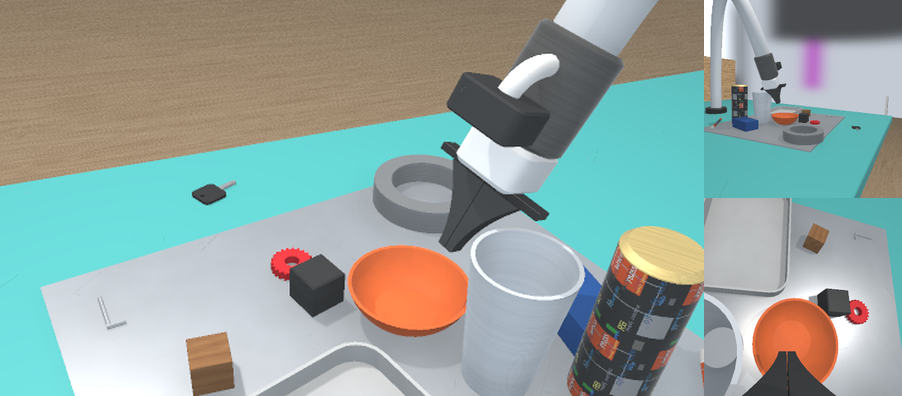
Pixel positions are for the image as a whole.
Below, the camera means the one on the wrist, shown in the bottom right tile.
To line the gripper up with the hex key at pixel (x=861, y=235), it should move 147 mm right and 148 mm up.
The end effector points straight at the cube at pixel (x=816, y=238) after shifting 46 mm right and 125 mm up.
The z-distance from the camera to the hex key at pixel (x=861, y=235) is 261 mm.
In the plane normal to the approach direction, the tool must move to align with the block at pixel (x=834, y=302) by 62 mm right and 33 mm up.
